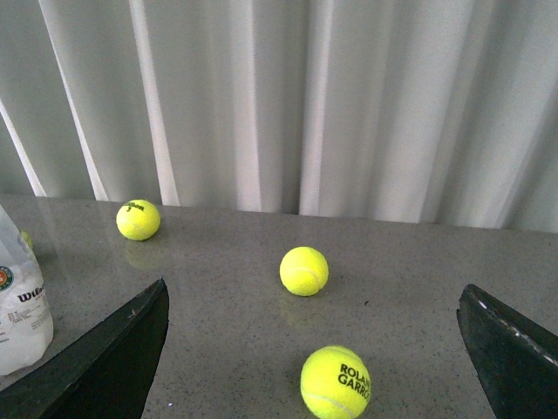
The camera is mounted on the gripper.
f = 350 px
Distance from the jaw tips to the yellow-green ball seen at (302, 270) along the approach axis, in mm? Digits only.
279
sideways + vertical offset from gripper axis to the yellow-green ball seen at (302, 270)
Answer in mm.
22 to the right, 220 down
